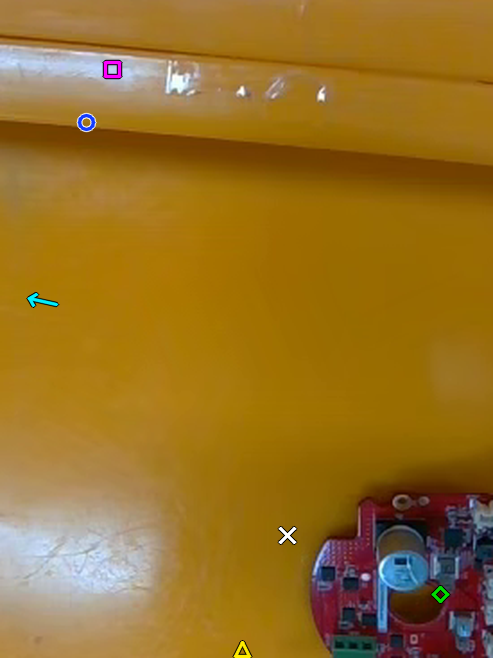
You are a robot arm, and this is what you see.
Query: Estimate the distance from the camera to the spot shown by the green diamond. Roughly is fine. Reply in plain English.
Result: I'd say 25 centimeters.
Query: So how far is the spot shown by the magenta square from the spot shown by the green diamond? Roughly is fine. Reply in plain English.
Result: Looks like 21 centimeters.
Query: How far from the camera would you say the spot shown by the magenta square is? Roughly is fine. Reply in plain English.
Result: 14 centimeters.
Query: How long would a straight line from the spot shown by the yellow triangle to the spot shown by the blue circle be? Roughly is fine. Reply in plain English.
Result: About 21 centimeters, straight-line.
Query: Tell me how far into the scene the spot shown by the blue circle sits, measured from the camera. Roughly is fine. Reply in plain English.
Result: It's roughly 14 centimeters from the lens.
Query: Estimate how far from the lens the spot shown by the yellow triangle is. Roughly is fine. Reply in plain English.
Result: That's 26 centimeters.
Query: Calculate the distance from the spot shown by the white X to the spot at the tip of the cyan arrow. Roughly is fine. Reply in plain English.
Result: They're about 12 centimeters apart.
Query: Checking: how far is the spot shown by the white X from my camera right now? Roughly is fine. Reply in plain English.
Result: The spot shown by the white X sits about 25 centimeters away.
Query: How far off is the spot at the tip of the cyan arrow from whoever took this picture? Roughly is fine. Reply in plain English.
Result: It's 22 centimeters away.
